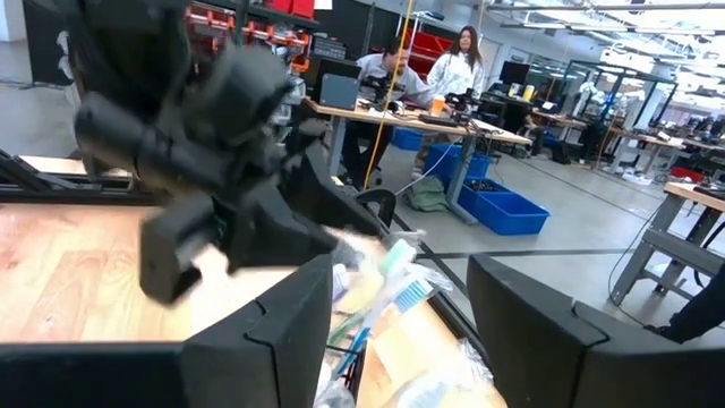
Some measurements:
Distance of the point at (480,178) from camera < 6m?
A) Yes B) No
A

what is distance of the point at (26,299) to the camera
A) 0.4m B) 0.2m
A

Measure the point at (480,178) to the point at (603,201), straight line.
A) 2.1m B) 4.3m
A

How far is the point at (641,325) from where the picture was taken?
A) 2.1m B) 1.2m
A

